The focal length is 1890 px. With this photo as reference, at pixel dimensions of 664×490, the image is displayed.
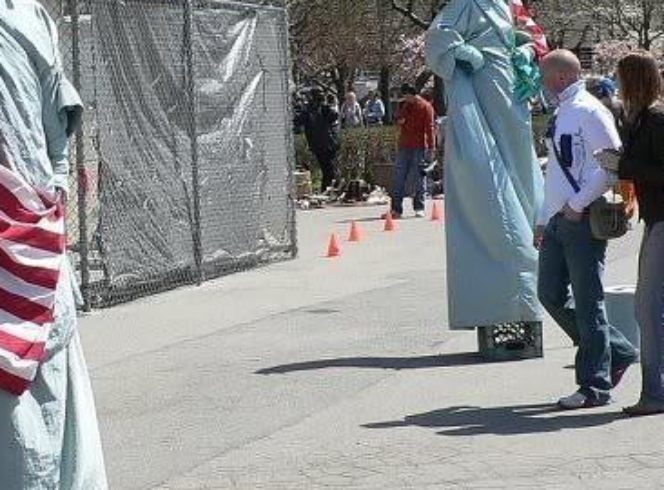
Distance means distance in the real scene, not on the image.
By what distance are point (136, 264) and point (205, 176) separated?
5.30 ft

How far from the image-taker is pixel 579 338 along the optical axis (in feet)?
31.2

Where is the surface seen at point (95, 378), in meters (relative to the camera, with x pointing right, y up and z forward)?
(-1.45, -0.82, 11.60)

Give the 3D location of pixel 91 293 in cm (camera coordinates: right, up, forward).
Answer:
(-189, -38, 1483)

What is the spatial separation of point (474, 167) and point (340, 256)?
780 cm

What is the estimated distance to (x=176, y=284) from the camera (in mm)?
16273

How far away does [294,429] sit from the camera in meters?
9.47

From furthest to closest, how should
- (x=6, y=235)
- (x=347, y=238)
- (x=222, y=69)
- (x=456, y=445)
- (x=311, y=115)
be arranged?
(x=311, y=115)
(x=347, y=238)
(x=222, y=69)
(x=456, y=445)
(x=6, y=235)

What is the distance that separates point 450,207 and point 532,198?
20.2 inches

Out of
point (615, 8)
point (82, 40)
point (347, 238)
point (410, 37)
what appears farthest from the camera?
point (615, 8)

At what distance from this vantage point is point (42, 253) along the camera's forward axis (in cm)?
652

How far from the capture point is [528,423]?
9319 mm

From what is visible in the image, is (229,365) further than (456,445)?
Yes

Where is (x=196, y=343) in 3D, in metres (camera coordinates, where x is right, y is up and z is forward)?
(-0.92, -0.67, 12.88)

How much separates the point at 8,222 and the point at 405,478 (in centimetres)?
247

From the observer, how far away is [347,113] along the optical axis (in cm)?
3789

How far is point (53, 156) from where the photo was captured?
22.2 ft

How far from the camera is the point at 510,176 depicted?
37.7ft

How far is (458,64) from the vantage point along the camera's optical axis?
452 inches

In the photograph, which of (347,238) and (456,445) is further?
(347,238)

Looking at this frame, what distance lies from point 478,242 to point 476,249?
0.05m

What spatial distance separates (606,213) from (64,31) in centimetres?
647
